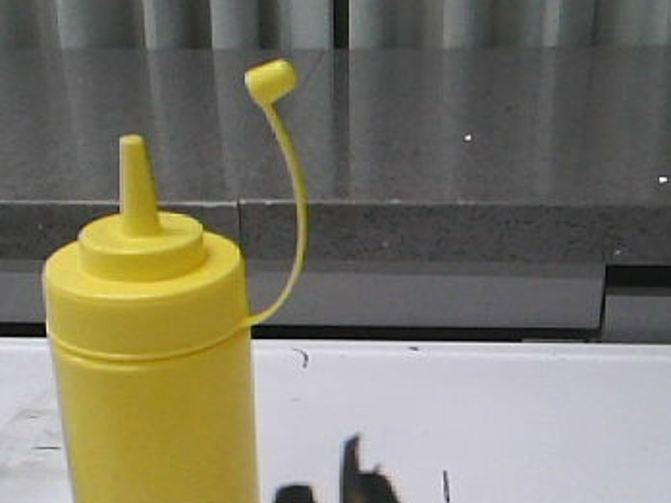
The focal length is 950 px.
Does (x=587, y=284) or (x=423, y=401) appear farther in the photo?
(x=587, y=284)

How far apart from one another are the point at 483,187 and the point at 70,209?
0.256 meters

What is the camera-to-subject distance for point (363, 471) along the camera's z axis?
0.458 metres

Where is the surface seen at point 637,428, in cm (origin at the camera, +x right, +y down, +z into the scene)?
(16.0, 9.4, 50.4)

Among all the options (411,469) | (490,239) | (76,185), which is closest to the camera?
(411,469)

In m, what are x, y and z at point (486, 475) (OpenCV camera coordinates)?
(0.075, 0.110, 0.466)

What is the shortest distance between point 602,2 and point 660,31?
75mm

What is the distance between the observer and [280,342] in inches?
23.89

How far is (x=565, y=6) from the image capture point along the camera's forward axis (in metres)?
1.118

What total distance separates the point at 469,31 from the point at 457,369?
0.664m

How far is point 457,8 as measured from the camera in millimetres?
1126

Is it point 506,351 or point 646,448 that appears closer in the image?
point 646,448

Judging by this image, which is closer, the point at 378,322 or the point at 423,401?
the point at 423,401

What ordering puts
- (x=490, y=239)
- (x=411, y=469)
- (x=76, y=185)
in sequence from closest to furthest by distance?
(x=411, y=469)
(x=490, y=239)
(x=76, y=185)

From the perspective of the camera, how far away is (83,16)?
1165 mm

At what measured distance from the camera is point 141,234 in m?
0.284

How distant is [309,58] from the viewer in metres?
1.080

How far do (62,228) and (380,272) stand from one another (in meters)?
0.199

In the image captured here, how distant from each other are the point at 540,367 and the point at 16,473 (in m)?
0.303

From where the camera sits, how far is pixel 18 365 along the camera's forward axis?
0.583m

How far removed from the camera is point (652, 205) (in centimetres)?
56.0

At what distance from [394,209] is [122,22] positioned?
2.423ft

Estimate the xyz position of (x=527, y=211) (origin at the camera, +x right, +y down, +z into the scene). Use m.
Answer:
(0.114, -0.024, 0.566)
